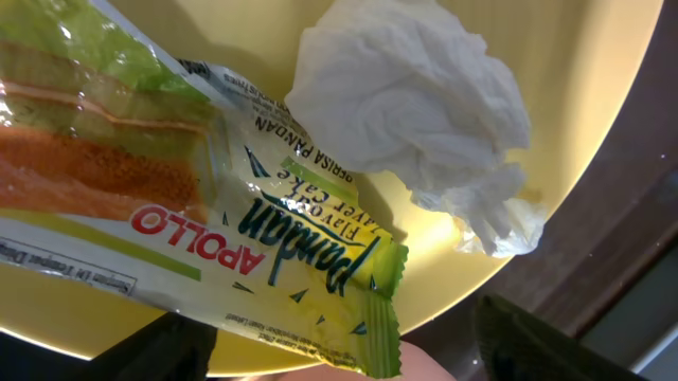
Q1. Tell me the x, y, z offset in centimeters from the gripper's fingertips to the white tissue, along camera axes x right, y down, z forward.
A1. (1.4, -5.3, -2.4)

